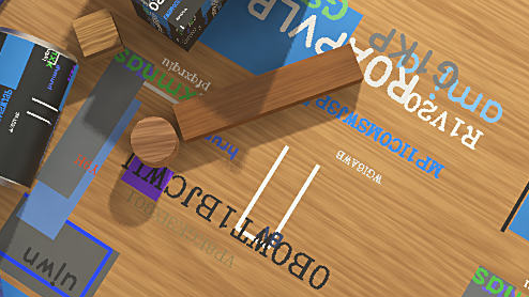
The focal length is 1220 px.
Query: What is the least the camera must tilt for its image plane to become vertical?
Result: ~83 deg
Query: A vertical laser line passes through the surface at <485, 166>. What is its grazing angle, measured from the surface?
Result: ~90 deg
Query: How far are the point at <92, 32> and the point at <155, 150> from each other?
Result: ~10.6 cm
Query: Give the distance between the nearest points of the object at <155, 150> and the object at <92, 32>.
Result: ~6.3 cm
